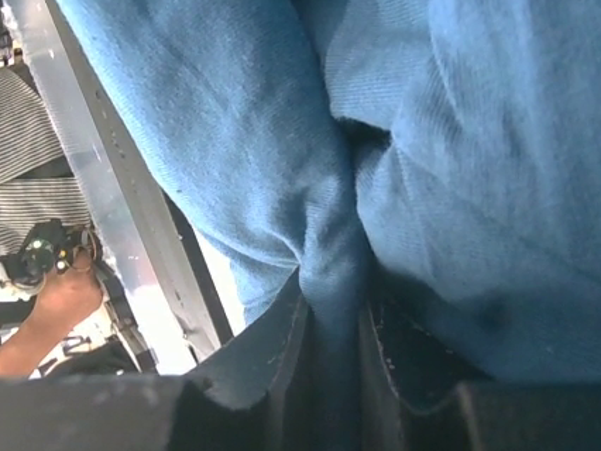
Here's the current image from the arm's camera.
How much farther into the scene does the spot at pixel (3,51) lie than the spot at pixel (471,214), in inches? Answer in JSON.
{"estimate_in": 35.0}
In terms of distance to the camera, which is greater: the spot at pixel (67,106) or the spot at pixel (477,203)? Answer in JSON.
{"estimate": "spot at pixel (67,106)"}
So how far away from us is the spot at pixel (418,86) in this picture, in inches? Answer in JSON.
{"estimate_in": 3.0}
